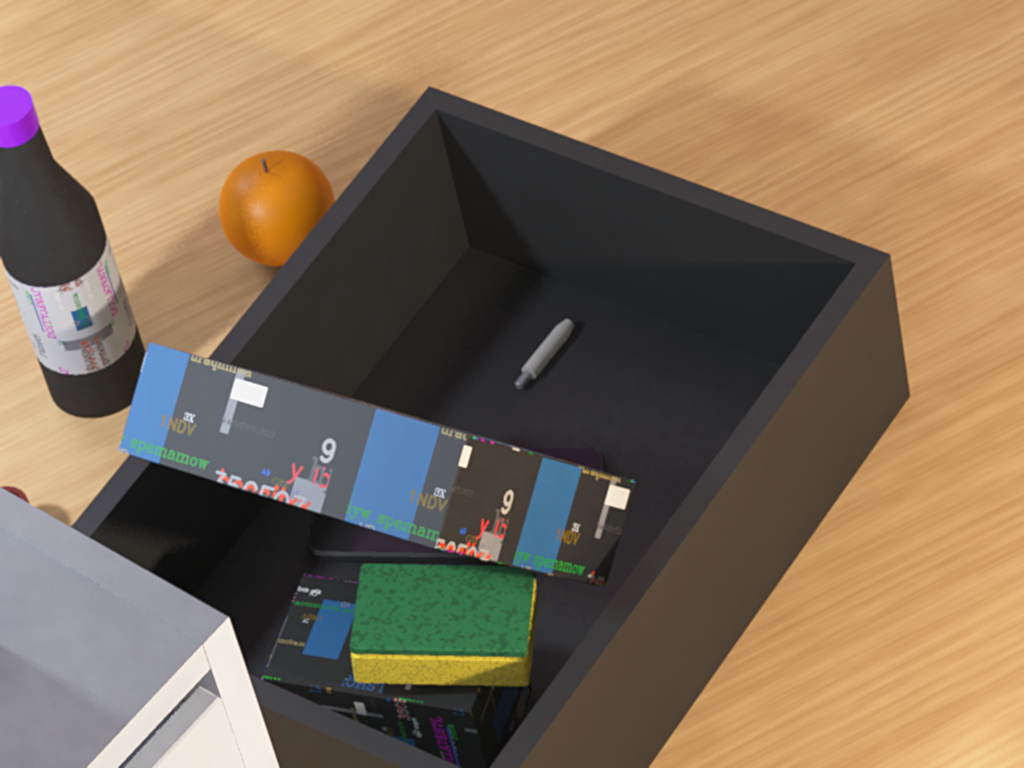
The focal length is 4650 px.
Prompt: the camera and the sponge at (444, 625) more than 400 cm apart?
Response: no

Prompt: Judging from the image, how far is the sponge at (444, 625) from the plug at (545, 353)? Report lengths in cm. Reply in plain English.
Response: The direct distance between the sponge at (444, 625) and the plug at (545, 353) works out to 29 cm.

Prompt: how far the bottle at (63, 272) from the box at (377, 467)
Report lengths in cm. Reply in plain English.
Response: Measured point to point, the bottle at (63, 272) and the box at (377, 467) are 35 cm apart.

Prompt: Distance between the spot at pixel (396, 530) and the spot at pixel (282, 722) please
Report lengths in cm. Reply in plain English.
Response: The spot at pixel (396, 530) and the spot at pixel (282, 722) sit about 14 cm from each other.

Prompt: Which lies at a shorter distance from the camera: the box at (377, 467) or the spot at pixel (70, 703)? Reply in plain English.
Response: Of the box at (377, 467) and the spot at pixel (70, 703), the one in front from the camera's view is the spot at pixel (70, 703).

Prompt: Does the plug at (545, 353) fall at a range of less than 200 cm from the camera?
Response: no

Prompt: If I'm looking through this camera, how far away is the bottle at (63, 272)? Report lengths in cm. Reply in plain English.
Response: The bottle at (63, 272) has a depth from the camera of 257 cm.

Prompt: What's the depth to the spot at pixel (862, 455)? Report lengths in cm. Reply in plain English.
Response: The depth of the spot at pixel (862, 455) is 255 cm.

